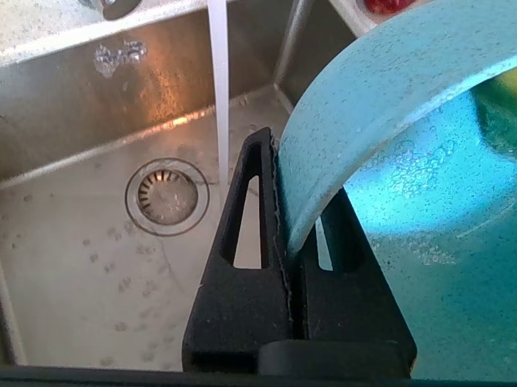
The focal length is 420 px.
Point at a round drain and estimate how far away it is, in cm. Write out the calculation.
Pixel: (166, 193)
Endpoints: (126, 197), (208, 197)
Apparent size = 208 - 126 = 82 px
Actual size: about 11.6 cm
Depth = focal length * actual size / apparent size = 420 * 11.6 / 82 = 59.4 cm
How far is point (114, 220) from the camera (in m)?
0.564
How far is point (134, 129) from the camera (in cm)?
60.8
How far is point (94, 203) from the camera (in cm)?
57.2
